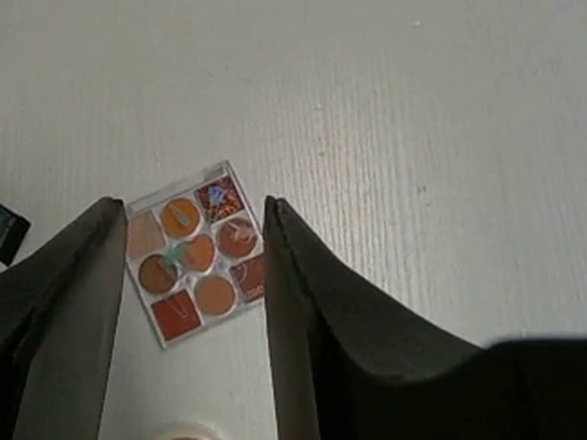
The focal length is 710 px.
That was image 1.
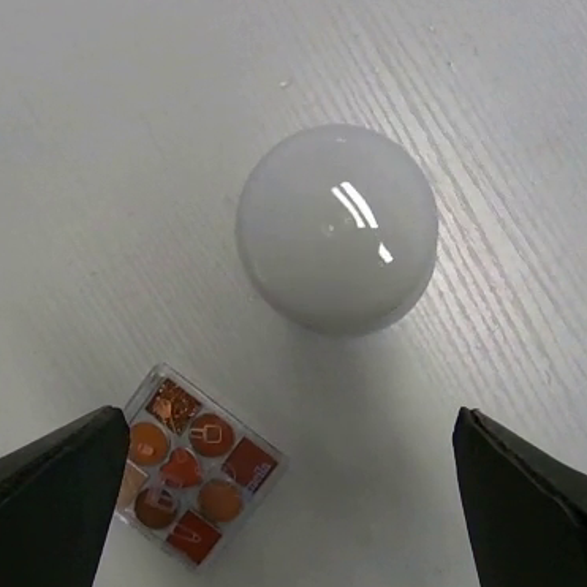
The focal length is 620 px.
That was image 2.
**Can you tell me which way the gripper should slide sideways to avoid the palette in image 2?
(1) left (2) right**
2

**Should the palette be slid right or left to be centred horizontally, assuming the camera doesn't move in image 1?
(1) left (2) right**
2

